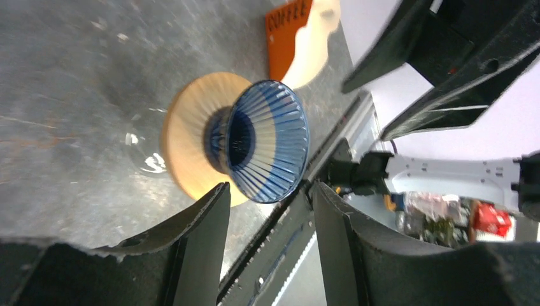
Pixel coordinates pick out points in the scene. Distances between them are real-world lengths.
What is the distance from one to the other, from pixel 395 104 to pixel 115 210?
748mm

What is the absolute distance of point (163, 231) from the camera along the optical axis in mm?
83

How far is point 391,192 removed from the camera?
1.748ft

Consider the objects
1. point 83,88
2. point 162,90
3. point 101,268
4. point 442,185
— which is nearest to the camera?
point 101,268

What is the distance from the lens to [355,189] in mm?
570

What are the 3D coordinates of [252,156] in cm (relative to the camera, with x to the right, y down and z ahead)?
(-2.1, 0.3, 26.4)

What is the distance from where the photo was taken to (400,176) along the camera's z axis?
20.14 inches

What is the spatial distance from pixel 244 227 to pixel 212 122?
0.904 feet

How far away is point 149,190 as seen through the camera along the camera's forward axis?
34.0 cm

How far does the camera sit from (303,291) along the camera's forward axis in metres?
0.60

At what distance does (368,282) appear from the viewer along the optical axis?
0.06 m

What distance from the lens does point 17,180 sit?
9.79 inches

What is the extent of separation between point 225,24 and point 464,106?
34.0cm

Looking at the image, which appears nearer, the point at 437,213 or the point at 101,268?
the point at 101,268

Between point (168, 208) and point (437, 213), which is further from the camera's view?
point (437, 213)

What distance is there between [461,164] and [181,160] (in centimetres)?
46.4

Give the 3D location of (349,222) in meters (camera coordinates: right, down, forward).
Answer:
(0.024, 0.022, 0.088)
